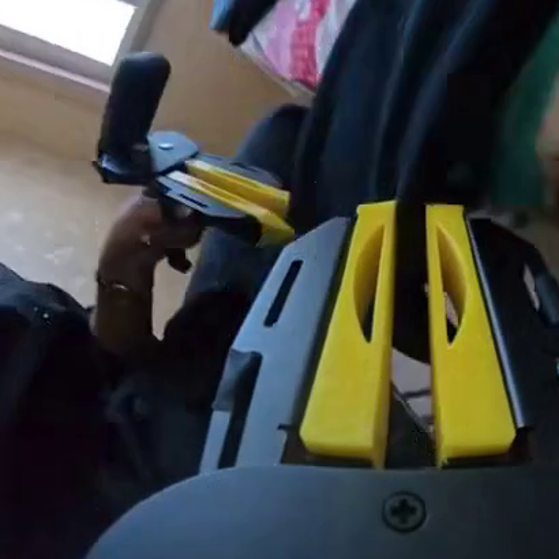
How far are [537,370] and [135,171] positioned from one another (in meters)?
0.304

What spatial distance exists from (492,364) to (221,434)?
0.178ft

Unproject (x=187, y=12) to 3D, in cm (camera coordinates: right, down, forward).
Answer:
(-45.0, -103.5, 133.0)

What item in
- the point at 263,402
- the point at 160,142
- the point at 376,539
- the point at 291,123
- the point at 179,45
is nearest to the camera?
the point at 376,539

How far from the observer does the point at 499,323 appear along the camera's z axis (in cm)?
7.1

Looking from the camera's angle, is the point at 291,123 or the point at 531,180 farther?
the point at 291,123

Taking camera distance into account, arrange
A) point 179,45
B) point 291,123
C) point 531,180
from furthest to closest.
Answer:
point 179,45 > point 291,123 > point 531,180

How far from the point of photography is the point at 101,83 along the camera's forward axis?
1447mm

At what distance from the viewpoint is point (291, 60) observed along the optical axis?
452 mm

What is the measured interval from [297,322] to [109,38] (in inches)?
72.67

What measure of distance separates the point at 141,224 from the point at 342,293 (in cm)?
28.4

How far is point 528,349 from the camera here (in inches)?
2.56

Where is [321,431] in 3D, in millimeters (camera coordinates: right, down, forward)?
(6, 27, 67)

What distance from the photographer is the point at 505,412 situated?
0.193ft

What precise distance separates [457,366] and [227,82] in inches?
67.36

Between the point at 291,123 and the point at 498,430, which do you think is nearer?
the point at 498,430

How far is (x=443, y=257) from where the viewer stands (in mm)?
95

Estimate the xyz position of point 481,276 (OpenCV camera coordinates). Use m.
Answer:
(0.048, 0.000, 0.082)

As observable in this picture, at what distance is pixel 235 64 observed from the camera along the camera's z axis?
148.2 cm

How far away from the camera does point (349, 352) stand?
0.077 meters

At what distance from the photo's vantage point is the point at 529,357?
0.209 ft

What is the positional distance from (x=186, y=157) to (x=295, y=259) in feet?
0.815
